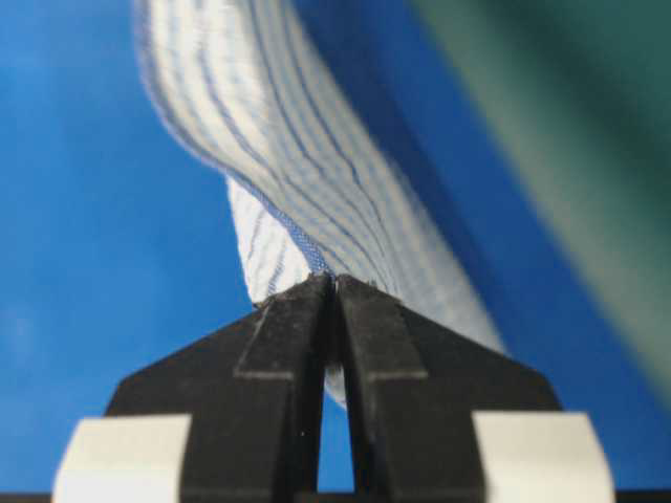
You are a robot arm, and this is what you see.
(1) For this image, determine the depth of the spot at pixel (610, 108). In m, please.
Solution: 0.414 metres, roughly.
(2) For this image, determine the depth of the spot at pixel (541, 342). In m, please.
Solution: 0.407 metres, roughly.
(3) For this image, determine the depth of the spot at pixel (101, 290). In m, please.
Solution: 0.403 metres, roughly.
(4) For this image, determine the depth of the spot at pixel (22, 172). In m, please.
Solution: 0.434 metres, roughly.
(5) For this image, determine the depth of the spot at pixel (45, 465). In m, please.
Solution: 0.359 metres, roughly.
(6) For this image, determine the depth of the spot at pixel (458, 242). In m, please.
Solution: 0.433 metres, roughly.
